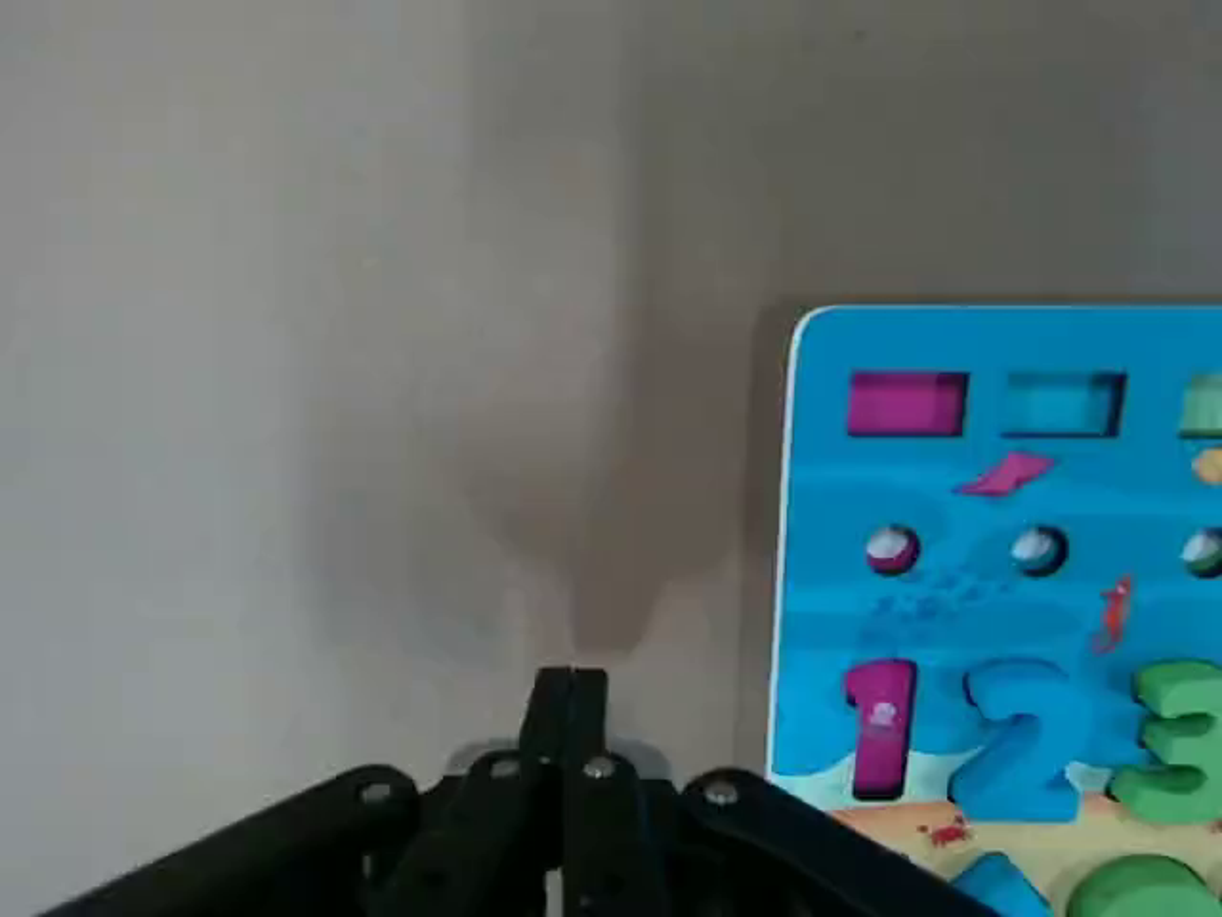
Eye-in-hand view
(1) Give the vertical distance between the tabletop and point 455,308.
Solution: 0.000 m.
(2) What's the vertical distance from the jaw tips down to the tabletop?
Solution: 0.020 m.
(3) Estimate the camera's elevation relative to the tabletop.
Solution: 0.159 m.
